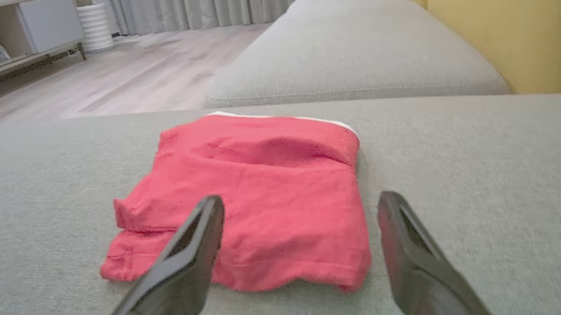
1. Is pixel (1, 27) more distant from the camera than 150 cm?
Yes
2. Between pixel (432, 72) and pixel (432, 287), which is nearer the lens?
pixel (432, 287)
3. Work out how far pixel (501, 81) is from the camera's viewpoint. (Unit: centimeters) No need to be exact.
64
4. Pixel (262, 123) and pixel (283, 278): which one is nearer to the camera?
pixel (283, 278)
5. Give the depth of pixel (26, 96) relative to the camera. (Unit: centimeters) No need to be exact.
230
